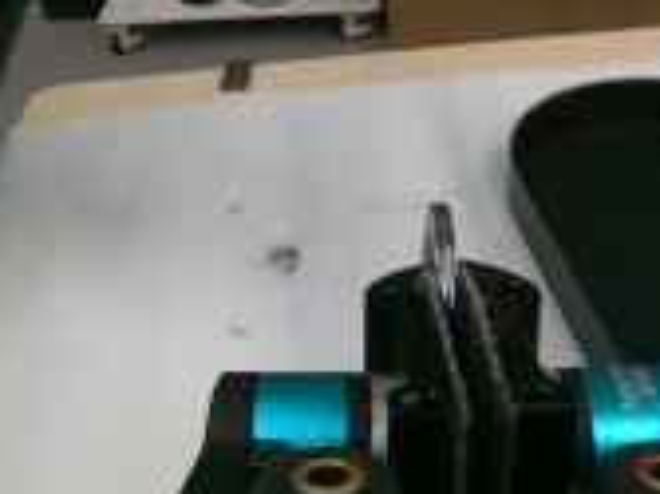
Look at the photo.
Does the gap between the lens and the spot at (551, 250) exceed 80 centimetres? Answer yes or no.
No.
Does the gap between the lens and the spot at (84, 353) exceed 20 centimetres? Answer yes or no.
Yes.
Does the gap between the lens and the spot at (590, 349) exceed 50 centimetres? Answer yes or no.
No.
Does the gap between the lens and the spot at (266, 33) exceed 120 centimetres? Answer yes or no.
Yes.
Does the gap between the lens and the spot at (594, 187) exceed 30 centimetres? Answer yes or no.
Yes.
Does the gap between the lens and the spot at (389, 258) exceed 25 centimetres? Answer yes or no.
Yes.
